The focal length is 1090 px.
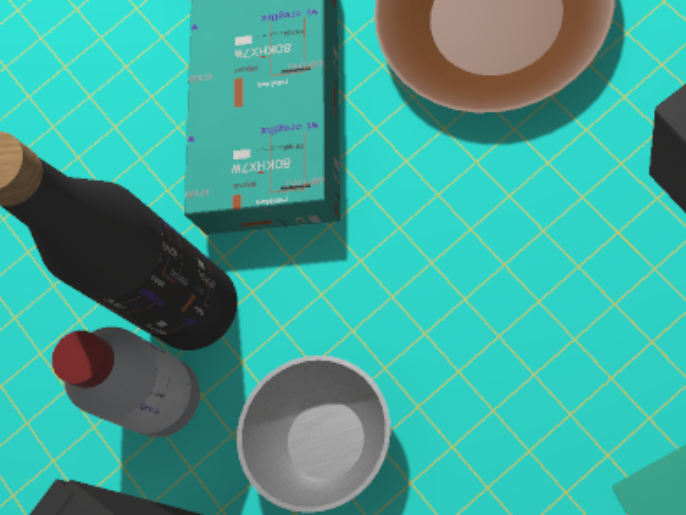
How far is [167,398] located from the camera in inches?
26.15

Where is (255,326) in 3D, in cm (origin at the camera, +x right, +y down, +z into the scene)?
(-5.6, 4.5, 71.1)

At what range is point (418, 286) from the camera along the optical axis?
0.69 m

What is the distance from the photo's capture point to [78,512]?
513 millimetres

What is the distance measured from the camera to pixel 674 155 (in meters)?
0.43

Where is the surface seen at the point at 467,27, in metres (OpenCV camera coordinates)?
(0.084, -0.155, 0.738)

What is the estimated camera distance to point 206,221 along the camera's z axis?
0.72m

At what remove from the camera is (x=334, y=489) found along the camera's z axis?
0.65m

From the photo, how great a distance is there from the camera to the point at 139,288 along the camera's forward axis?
0.61 meters

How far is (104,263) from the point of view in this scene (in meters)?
0.58

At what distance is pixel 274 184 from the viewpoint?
0.70m
